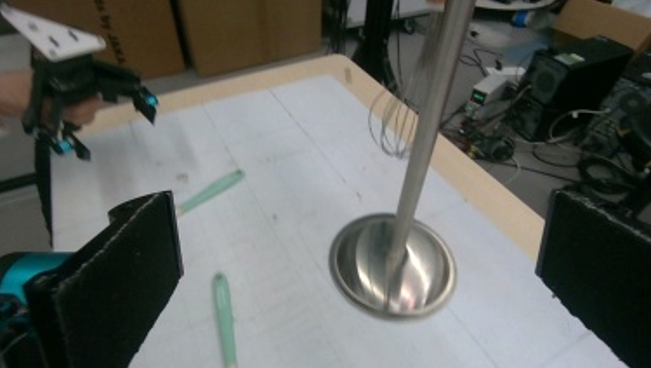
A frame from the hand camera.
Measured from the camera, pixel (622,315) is 2.8 inches away.
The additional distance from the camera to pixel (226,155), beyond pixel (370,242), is 4.6 inches.
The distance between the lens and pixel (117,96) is 19.1 inches.
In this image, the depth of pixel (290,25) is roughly 80.3 inches.
